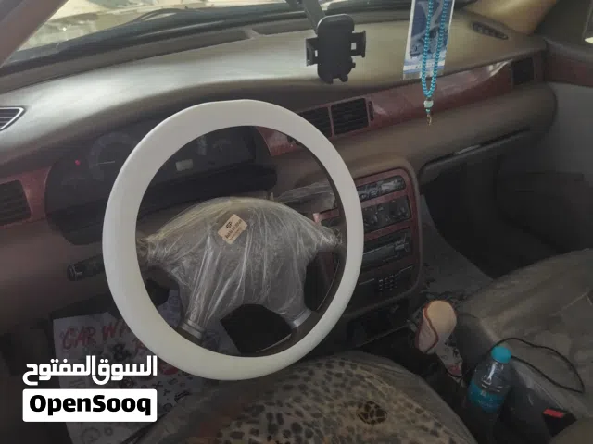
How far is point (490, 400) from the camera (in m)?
0.938
